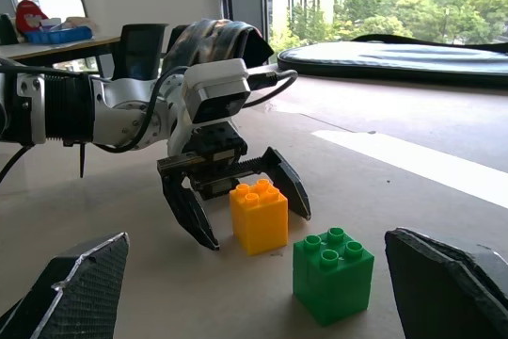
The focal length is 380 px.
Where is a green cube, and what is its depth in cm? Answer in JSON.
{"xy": [332, 266], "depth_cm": 18.8}
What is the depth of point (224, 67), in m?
0.274
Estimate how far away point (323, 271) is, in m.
0.188
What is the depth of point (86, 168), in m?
0.418
